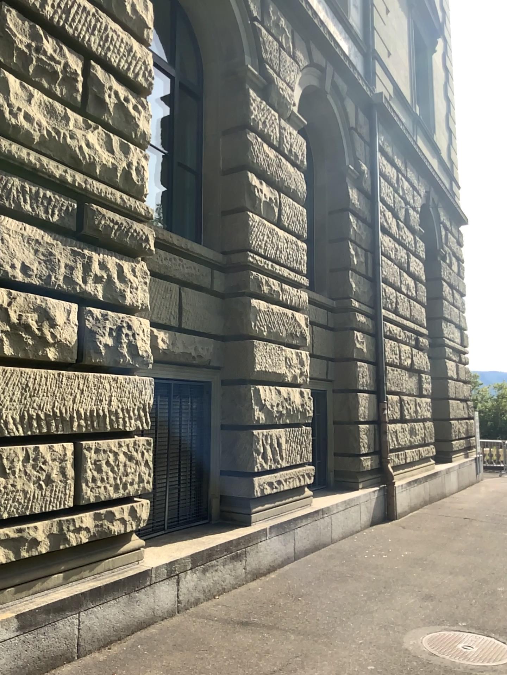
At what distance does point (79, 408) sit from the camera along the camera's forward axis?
4090mm

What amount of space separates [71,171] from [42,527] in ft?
8.57

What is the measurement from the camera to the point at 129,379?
15.1 feet

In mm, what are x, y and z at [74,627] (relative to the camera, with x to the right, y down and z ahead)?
(-1196, 1995, 3752)

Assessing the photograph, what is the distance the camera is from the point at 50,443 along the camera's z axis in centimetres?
385

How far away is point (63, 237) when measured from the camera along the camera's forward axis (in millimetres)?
4172

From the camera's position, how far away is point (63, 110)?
4285 mm

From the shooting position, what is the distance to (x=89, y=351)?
13.9 ft

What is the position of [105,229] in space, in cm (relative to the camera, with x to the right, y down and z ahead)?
(-120, -82, 457)

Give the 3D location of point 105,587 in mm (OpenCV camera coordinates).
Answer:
(-1043, 1835, 3980)

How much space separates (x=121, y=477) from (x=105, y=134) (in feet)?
9.35

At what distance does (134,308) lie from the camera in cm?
480

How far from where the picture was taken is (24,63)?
4012mm

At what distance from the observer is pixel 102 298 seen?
445cm
